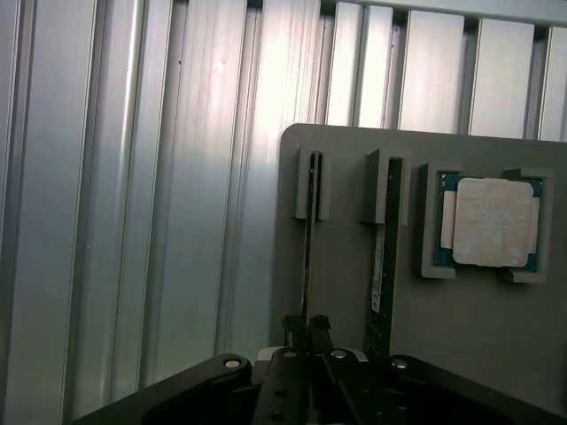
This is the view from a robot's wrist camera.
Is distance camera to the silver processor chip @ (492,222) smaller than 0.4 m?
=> Yes.
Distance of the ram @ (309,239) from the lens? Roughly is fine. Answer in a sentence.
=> It's about 0.17 m away.
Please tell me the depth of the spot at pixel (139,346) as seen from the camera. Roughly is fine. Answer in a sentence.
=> It's roughly 0.19 m from the lens.
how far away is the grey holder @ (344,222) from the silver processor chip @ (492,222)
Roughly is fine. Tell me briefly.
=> approx 0.07 m
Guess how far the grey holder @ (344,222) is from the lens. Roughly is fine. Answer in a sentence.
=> I'd estimate 0.18 m.
